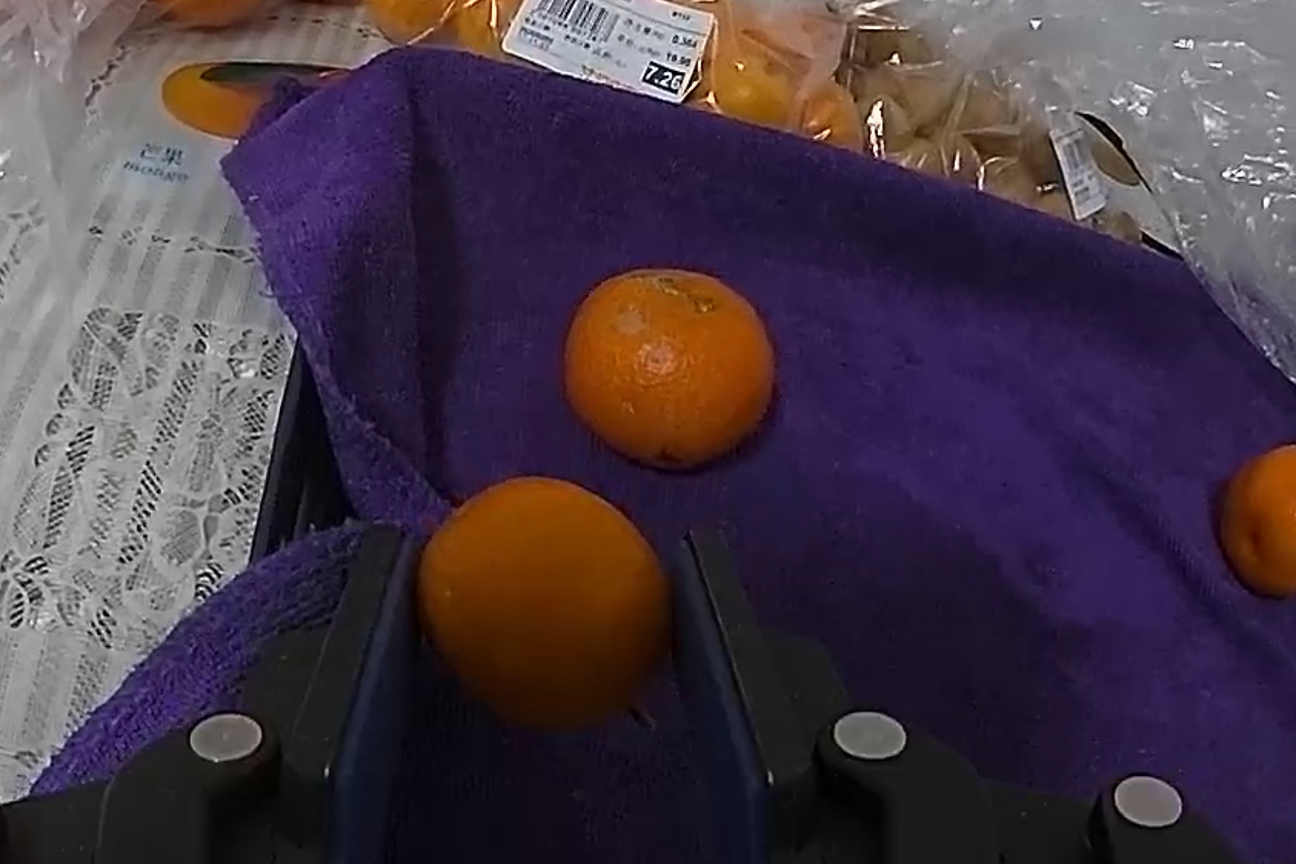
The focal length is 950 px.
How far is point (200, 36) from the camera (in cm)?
26.4
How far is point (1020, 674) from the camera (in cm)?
17.1
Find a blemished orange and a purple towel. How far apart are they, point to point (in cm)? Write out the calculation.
Blemished orange: pixel (544, 598), depth ≈ 10.5 cm
Purple towel: pixel (1015, 412), depth ≈ 23.3 cm
Gap across the image ≈ 12.8 cm
Depth gap = 23.3 − 10.5 = 12.8 cm
Total distance = √(gap across the image² + depth gap²) = √(12.8² + 12.8²) = 18.1 cm
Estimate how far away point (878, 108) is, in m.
0.30
